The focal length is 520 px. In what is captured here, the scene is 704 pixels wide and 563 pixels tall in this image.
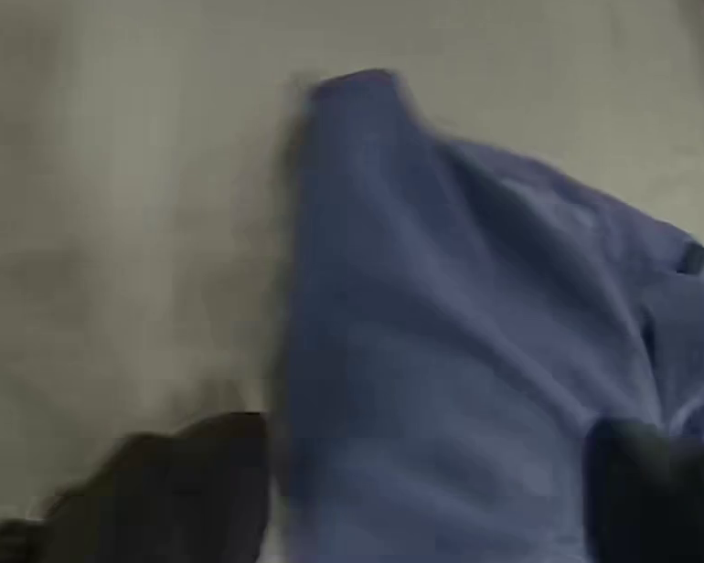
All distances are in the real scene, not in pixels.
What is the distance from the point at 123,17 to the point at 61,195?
0.051 metres

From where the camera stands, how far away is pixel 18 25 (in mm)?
101

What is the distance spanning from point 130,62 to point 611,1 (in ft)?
1.530

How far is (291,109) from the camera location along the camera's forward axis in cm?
15.1

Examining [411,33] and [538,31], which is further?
[538,31]

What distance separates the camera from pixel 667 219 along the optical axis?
1.252 ft

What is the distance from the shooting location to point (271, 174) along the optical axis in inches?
5.70

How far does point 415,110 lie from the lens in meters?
0.188

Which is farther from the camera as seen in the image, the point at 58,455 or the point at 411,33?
the point at 411,33

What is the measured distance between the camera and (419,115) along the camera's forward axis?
0.189 meters

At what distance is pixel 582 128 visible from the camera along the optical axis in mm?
292

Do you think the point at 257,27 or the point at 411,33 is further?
the point at 411,33

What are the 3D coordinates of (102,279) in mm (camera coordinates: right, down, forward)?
(-57, 1, 112)

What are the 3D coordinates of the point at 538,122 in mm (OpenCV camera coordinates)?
(99, -84, 253)

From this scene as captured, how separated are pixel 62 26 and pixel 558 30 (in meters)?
0.302

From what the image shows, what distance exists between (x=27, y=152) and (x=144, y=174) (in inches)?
1.16

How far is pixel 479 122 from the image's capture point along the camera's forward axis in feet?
0.706

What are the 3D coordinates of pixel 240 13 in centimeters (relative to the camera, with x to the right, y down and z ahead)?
(-3.7, -8.0, 14.2)

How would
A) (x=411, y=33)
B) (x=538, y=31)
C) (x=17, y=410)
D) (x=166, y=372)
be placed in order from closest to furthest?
1. (x=17, y=410)
2. (x=166, y=372)
3. (x=411, y=33)
4. (x=538, y=31)

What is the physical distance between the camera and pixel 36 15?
103 mm

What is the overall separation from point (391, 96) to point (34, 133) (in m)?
0.115

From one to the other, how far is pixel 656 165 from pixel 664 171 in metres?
0.022

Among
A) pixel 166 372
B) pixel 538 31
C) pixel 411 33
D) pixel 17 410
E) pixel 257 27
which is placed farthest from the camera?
pixel 538 31
